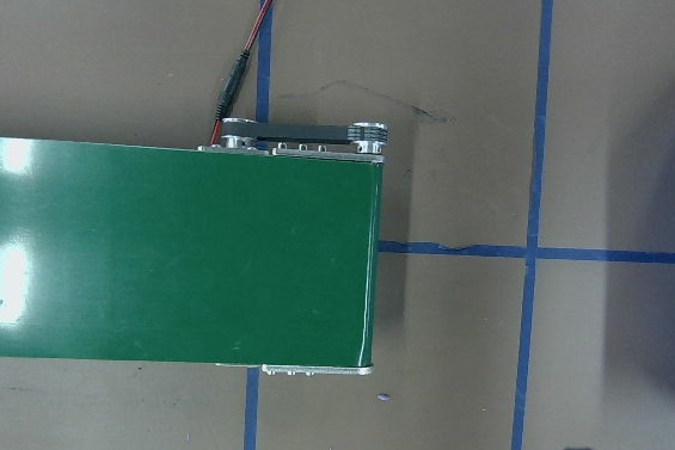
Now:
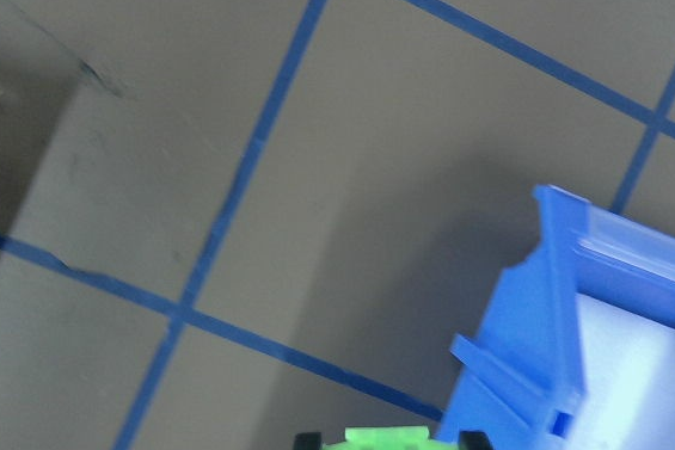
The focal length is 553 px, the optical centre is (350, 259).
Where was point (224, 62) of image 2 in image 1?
[502, 73]
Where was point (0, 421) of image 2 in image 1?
[441, 369]
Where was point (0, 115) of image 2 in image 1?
hidden
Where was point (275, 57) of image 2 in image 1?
[533, 56]
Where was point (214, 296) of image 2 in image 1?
[547, 233]
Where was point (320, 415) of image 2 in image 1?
[643, 290]
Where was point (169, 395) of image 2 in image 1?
[541, 312]
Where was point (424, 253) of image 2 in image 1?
[672, 151]
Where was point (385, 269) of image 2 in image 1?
[651, 172]
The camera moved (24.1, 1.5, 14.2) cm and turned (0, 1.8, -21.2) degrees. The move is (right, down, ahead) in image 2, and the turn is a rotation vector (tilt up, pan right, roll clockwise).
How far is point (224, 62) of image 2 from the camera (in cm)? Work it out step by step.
Match in image 1: (502, 73)
Lens distortion: small
Without the rotation = (502, 73) rotated by (0, -1.8, 21.2) degrees = (540, 139)
Parallax in x = 540 - 224 = 316 px
Pixels from centre = 540 - 350 = 190 px
Depth = (focal length * move right - pixels from centre * move ahead) / parallax = (553 * 24.1 - 190 * 14.2) / 316 = (13327.3 - 2698) / 316 = 10629.3 / 316 = 33.6 cm
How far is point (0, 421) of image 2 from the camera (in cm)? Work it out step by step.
Match in image 1: (441, 369)
Lens distortion: small
Without the rotation = (441, 369) rotated by (0, -1.8, 21.2) degrees = (378, 391)
Parallax in x = 378 - 0 = 378 px
Pixels from centre = 378 - 350 = 28 px
Depth = (focal length * move right - pixels from centre * move ahead) / parallax = (553 * 24.1 - 28 * 14.2) / 378 = (13327.3 - 397.6) / 378 = 12929.7 / 378 = 34.2 cm
